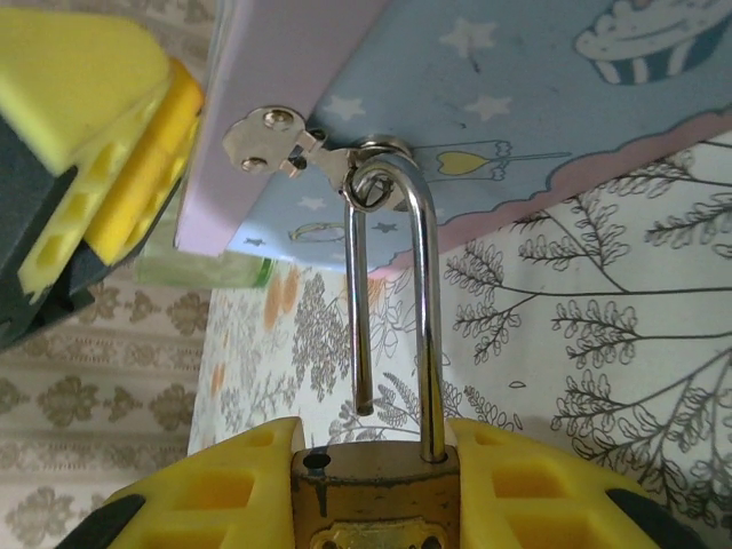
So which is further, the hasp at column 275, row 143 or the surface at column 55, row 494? the surface at column 55, row 494
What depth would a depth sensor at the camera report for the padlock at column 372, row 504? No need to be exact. 7 centimetres
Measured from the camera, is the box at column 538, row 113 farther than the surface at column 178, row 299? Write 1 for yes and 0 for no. 0
